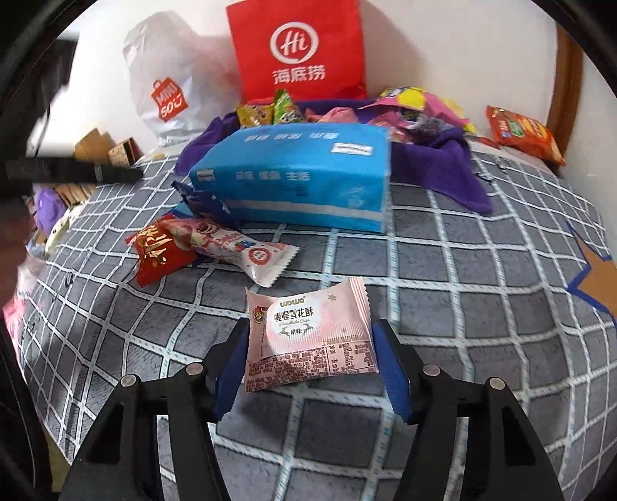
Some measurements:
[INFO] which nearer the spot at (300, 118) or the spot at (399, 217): The spot at (399, 217)
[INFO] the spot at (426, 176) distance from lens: 20 cm
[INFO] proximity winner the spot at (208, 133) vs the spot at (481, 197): The spot at (481, 197)
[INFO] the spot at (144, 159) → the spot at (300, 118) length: 38 cm
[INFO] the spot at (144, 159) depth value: 40 cm
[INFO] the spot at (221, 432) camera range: 9 cm
